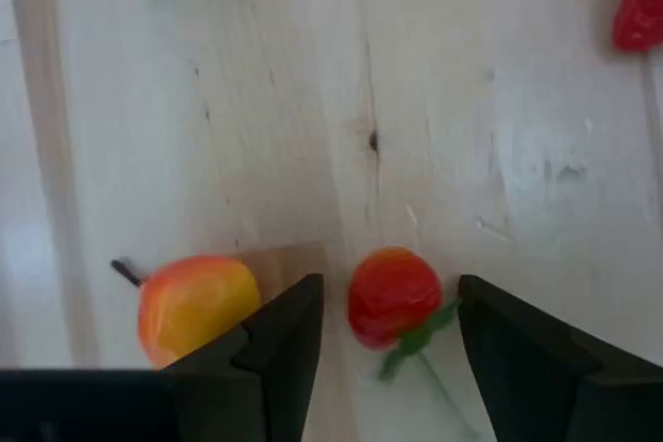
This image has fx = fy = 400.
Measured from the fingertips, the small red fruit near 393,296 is 0.3 inches away.
